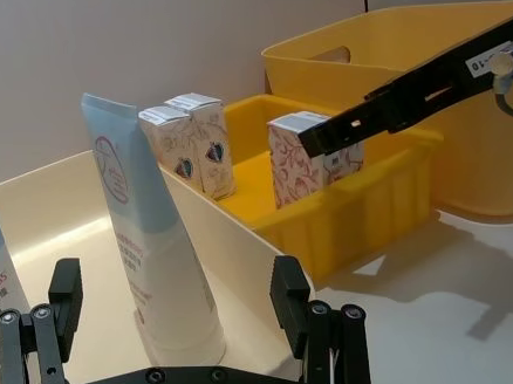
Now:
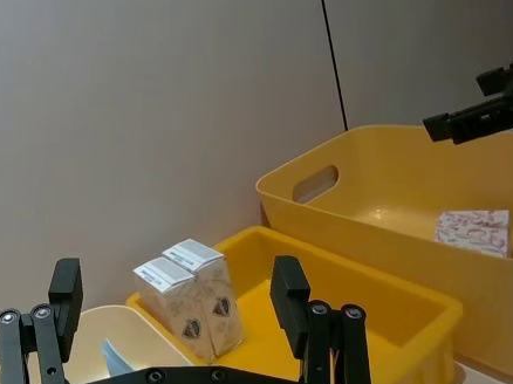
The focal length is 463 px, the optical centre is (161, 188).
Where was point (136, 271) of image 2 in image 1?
[139, 114]
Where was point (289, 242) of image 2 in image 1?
[290, 104]
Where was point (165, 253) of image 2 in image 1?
[167, 102]
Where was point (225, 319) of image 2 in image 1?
[218, 165]
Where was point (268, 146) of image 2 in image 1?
[280, 16]
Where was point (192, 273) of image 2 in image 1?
[188, 112]
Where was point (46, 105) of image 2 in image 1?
out of view
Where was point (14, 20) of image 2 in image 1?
out of view
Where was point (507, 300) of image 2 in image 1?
[485, 125]
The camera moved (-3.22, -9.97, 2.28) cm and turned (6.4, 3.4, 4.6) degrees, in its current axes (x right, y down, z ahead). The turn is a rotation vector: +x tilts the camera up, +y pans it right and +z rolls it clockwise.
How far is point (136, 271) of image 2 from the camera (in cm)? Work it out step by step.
In image 1: (139, 114)
Lens distortion: small
With the camera's turn undone = (139, 114) rotated by (-6.4, -3.4, -4.6) degrees = (108, 169)
Disparity in y = 169 − 271 = -102 px
Pixels from centre = 169 − 188 = -19 px
Depth = (focal length × move down − pixels from centre × move ahead) ÷ disparity = (463 × (-9.97) − (-19) × 2.28) ÷ (-102) = (-4616.11 − (-43.32)) ÷ (-102) = -4572.79 ÷ (-102) = 44.8 cm
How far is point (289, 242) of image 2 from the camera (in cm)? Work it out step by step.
In image 1: (290, 104)
Lens distortion: small
With the camera's turn undone = (290, 104) rotated by (-6.4, -3.4, -4.6) degrees = (254, 149)
Disparity in y = 149 − 242 = -93 px
Pixels from centre = 149 − 188 = -39 px
Depth = (focal length × move down − pixels from centre × move ahead) ÷ disparity = (463 × (-9.97) − (-39) × 2.28) ÷ (-93) = (-4616.11 − (-88.92)) ÷ (-93) = -4527.19 ÷ (-93) = 48.7 cm
